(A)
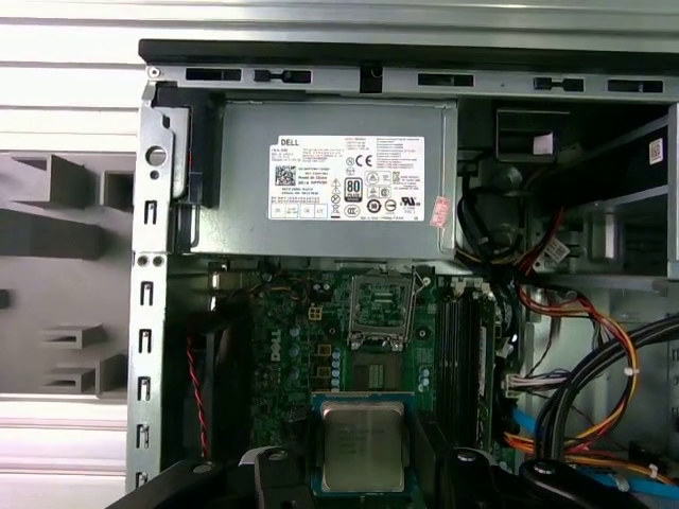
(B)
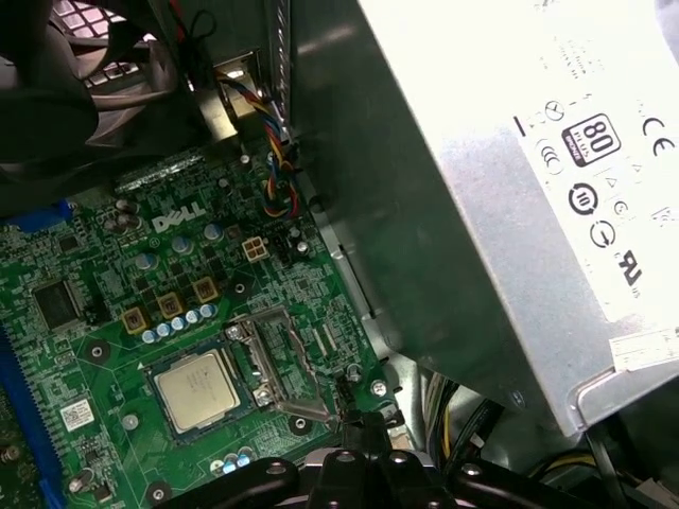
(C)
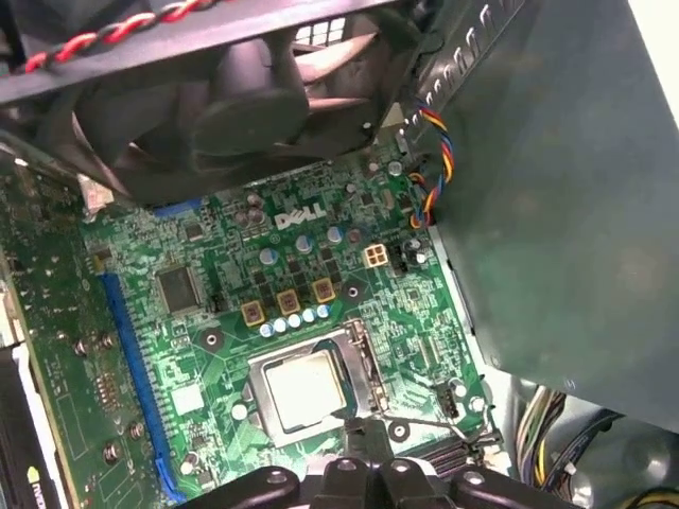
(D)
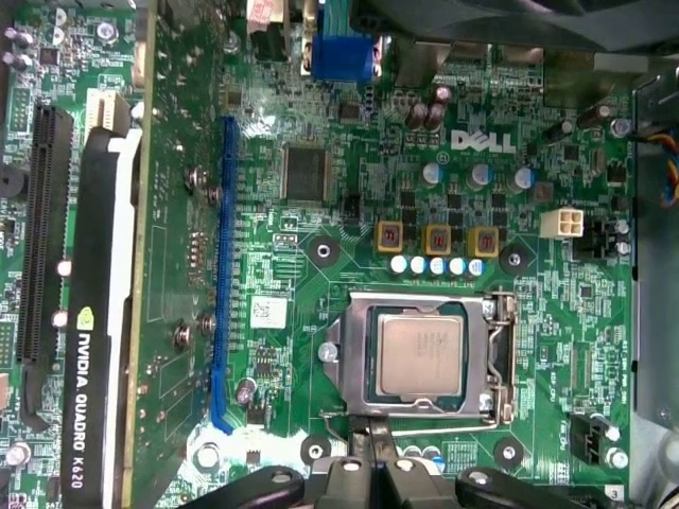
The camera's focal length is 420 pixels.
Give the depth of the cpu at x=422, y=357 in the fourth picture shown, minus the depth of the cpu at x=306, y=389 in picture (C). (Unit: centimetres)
-5.1 centimeters

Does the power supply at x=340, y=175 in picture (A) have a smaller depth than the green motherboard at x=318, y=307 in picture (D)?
no

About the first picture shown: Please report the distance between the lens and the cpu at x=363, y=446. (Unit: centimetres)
15.0 centimeters

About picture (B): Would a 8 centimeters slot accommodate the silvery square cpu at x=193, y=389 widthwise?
yes

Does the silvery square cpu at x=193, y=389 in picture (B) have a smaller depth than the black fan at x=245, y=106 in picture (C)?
no

